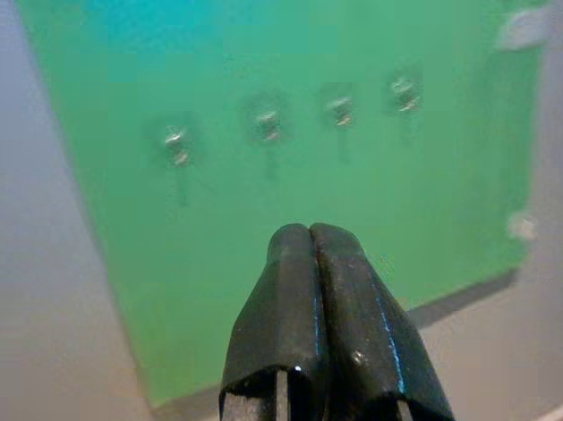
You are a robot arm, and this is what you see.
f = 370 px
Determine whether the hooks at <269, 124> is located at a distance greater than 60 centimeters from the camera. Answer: No.
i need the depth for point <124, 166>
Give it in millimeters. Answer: The camera is 346 millimeters from point <124, 166>.
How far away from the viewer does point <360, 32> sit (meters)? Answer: The depth is 0.384 meters.
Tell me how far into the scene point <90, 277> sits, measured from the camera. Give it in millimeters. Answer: I'd say 368 millimeters.
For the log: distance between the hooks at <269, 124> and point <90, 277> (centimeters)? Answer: Around 24.0 centimeters, point to point.
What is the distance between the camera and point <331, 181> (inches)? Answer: Somewhere near 16.8 inches.
